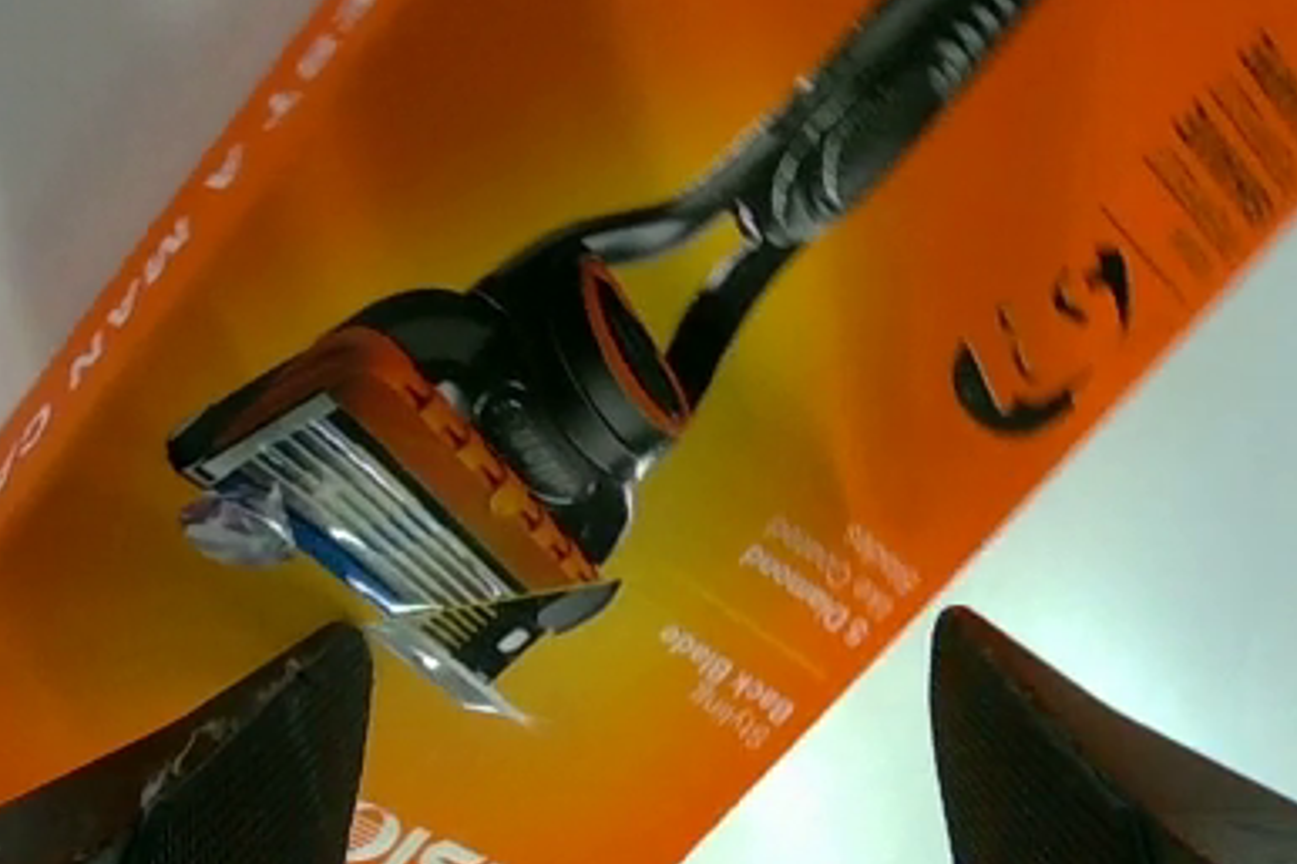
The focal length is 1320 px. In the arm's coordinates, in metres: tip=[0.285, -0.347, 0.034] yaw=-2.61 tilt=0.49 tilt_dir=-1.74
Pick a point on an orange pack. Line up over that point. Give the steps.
Orange pack: at (838, 58)
Where the gripper would land: (621, 616)
Gap right in the image ≈ 0.023 m
Gap up in the image ≈ 0.062 m
Image right, in the arm's axes = (cos(yaw), sin(yaw)) = (cos(-2.61), sin(-2.61)) = (-0.862, -0.507)
Image up, in the arm's axes = (-sin(yaw), cos(yaw)) = (0.507, -0.862)
Move = gap right × image right + gap up × image up = 0.023 × (-0.862, -0.507) + 0.062 × (0.507, -0.862) = (0.012, -0.065) m
Target = tip + move = (0.285, -0.347) + (0.012, -0.065) = (0.297, -0.412) m
Length of the move = √(0.012² + (-0.065)²) = 0.066 m
Lined up before moving (within 0.02 m)? 0.066 ≥ 0.02, so no
